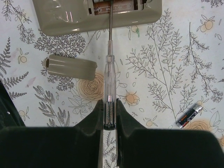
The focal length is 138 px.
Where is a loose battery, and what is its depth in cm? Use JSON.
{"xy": [190, 116], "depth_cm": 19.1}
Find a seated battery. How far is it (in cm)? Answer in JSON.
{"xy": [115, 6], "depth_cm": 14.0}
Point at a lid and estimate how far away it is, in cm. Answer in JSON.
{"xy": [72, 67], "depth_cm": 16.5}
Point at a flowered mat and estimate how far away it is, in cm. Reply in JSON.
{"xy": [168, 63], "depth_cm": 17.8}
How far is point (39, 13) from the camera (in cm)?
13.9
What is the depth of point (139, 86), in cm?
18.4
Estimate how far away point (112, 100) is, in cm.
12.7
